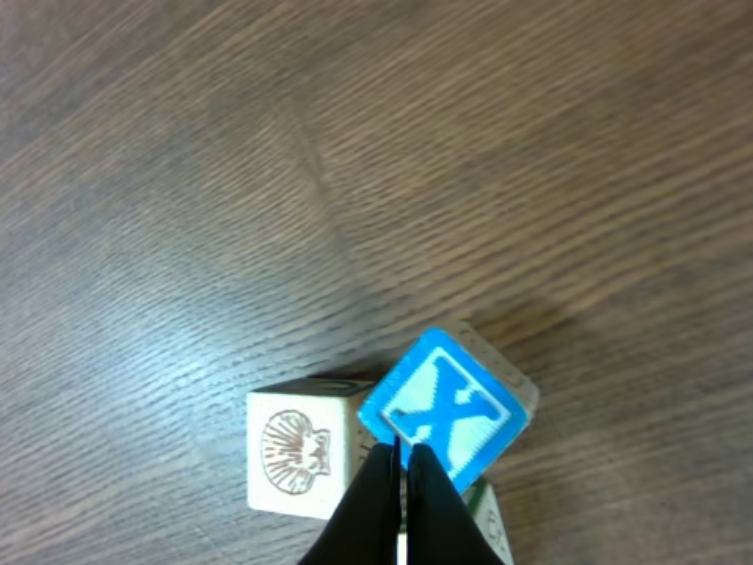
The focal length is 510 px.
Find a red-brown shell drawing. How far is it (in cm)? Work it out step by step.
Position in the image: (294, 444)
Opposite edges: (294, 411), (294, 493)
Apparent size = 493 - 411 = 82 px
True size: about 2.0 cm
Distance from the camera = focal length * true size / apparent size = 510 * 2.0 / 82 = 12.4 cm
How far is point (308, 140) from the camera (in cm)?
16.3
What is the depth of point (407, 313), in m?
0.150
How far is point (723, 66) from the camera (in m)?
0.125
